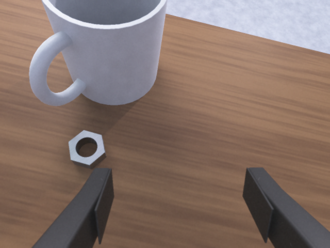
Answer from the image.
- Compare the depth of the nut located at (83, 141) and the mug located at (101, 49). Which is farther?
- the nut
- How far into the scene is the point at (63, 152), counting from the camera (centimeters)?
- Estimated at 20.0 cm.
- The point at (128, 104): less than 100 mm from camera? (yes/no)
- No.
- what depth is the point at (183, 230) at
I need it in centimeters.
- Looks like 18.6 cm.
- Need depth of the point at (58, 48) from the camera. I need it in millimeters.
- 149 mm, roughly.
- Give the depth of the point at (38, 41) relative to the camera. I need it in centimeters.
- Maybe 24.3 cm.
